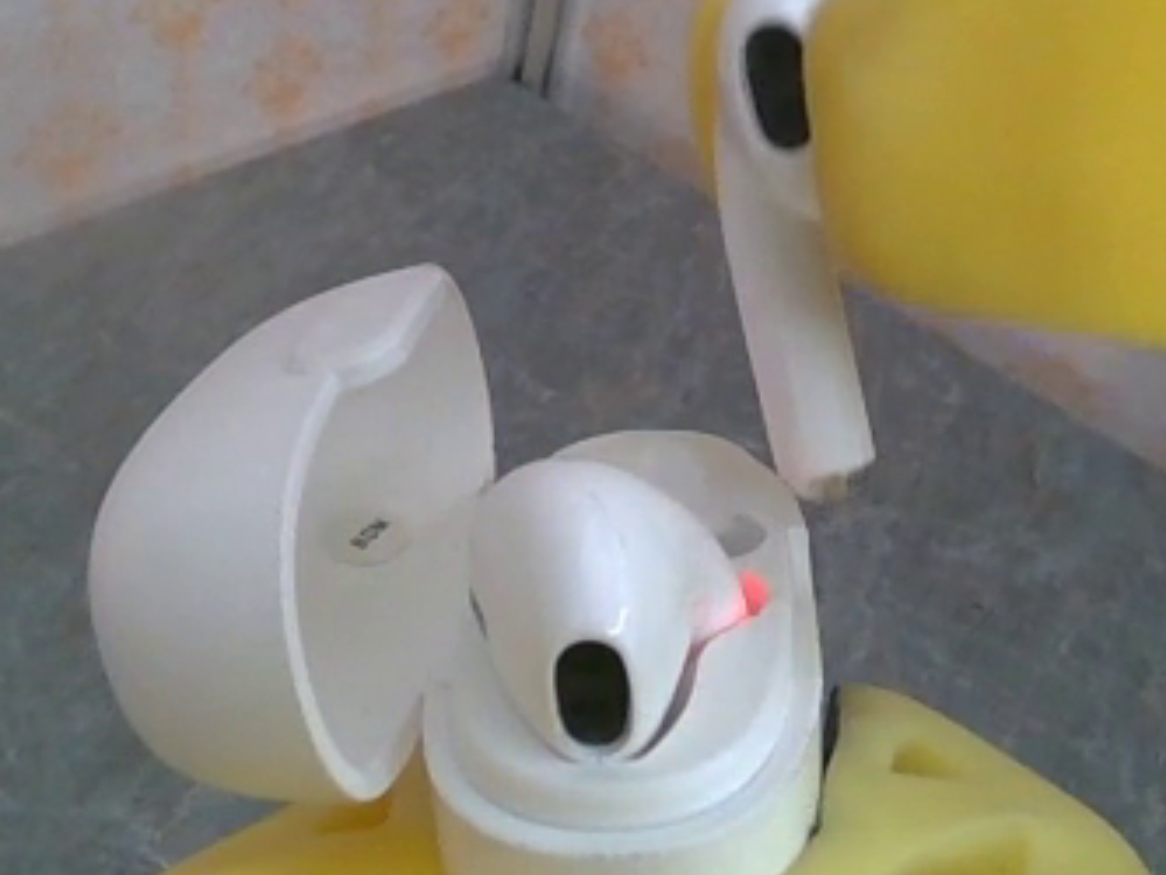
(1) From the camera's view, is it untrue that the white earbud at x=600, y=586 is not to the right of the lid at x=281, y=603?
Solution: Yes.
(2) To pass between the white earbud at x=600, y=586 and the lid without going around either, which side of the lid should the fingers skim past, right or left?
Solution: Right.
